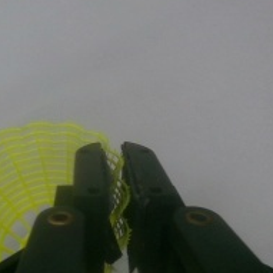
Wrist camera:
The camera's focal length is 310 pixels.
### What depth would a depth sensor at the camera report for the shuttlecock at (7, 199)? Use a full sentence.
In camera coordinates, the shuttlecock at (7, 199) has a depth of 0.158 m.

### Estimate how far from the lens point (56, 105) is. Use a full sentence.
The z-distance from the camera to point (56, 105) is 0.192 m.

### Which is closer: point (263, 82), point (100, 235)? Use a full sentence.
Of the two, point (263, 82) and point (100, 235), the one nearest the camera is point (100, 235).

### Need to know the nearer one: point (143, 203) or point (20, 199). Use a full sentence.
Of point (143, 203) and point (20, 199), nearest the camera position is point (143, 203).

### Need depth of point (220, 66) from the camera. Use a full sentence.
The range from the camera to point (220, 66) is 0.217 m.

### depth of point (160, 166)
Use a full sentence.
The scene depth at point (160, 166) is 0.095 m.

